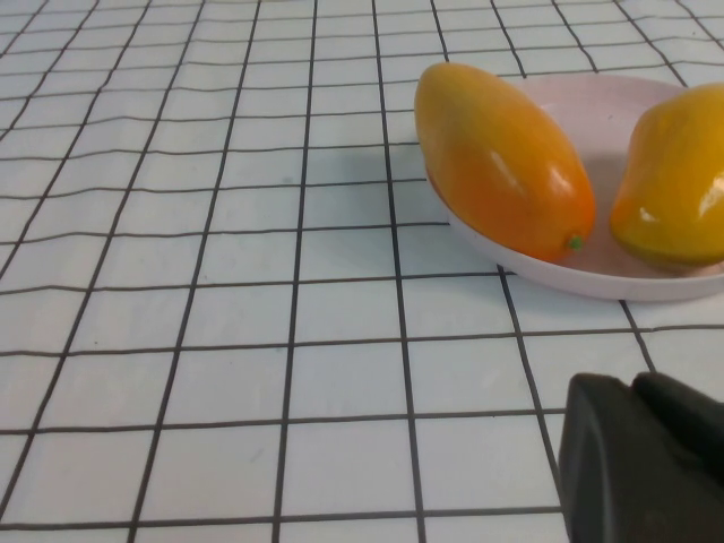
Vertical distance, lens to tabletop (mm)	214
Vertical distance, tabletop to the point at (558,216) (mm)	39
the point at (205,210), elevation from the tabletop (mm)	0
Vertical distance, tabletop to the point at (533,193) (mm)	45
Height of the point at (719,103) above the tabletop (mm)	59
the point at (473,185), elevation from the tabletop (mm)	40
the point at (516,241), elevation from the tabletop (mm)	24
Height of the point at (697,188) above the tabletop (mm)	47
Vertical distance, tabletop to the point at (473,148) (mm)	52
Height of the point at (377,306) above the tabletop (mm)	0
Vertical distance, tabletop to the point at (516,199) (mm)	42
